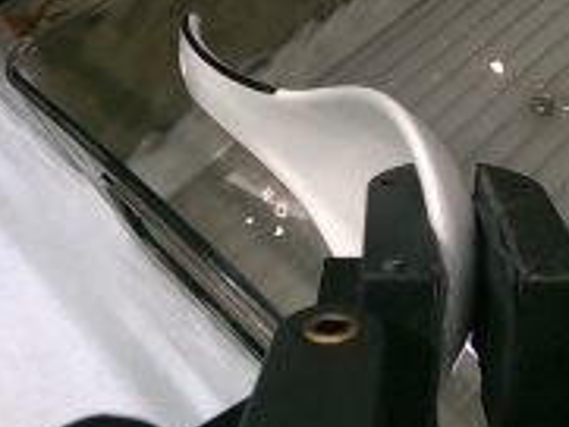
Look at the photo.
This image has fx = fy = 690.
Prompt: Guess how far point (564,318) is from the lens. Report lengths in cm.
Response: approximately 6.9 centimeters

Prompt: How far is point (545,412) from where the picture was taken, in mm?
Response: approximately 72 millimeters

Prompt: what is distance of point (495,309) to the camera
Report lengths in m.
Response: approximately 0.080 meters

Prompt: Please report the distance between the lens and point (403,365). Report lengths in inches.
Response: approximately 2.9 inches

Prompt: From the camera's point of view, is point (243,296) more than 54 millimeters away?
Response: yes

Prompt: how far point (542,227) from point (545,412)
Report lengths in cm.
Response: approximately 2.1 centimeters

